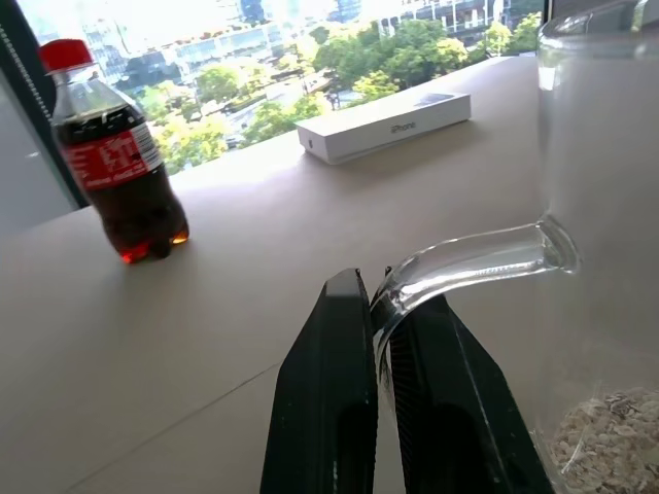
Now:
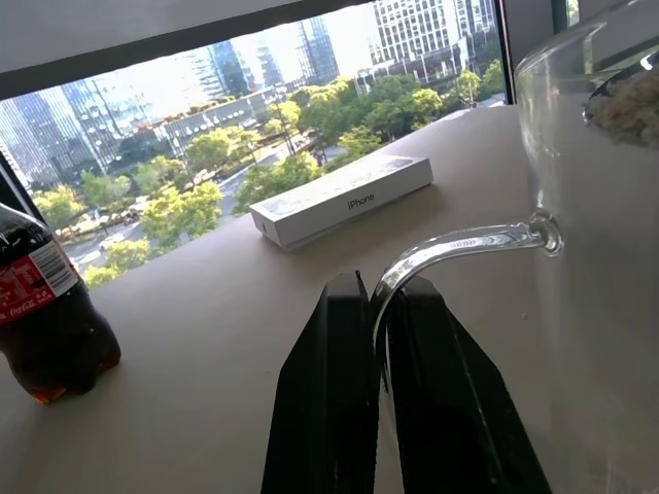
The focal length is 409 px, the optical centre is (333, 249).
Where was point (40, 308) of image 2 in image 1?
[136, 178]
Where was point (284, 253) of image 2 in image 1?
[329, 167]
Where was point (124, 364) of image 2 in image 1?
[191, 242]
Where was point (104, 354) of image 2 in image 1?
[177, 230]
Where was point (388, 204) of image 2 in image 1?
[426, 134]
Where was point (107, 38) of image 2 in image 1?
out of view
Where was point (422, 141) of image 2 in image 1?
[455, 83]
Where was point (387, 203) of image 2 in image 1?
[425, 133]
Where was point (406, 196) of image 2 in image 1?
[443, 128]
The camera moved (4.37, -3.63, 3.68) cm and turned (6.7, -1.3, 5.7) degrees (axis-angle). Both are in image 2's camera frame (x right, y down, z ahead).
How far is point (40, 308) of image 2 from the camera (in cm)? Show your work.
Same point in image 1: (136, 178)
Lens distortion: small
Without the rotation = (136, 178) rotated by (-6.7, 1.3, -5.7) degrees = (146, 246)
Disparity in x = 146 - 40 = 106 px
Pixels from centre = 146 - 333 = -187 px
Depth = (focal length × move right - pixels from centre × move ahead) / disparity = (409 × 4.37 - (-187) × 3.68) / 106 = (1787.33 - (-688.16)) / 106 = 2475.49 / 106 = 23.4 cm
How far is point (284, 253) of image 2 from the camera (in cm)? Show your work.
Same point in image 1: (329, 167)
Lens distortion: small
Without the rotation = (329, 167) rotated by (-6.7, 1.3, -5.7) degrees = (333, 216)
Disparity in x = 333 - 284 = 49 px
Pixels from centre = 333 - 333 = 0 px
Depth = (focal length × move right - pixels from centre × move ahead) / disparity = (409 × 4.37 - 0 × 3.68) / 49 = (1787.33 - 0) / 49 = 1787.33 / 49 = 36.5 cm
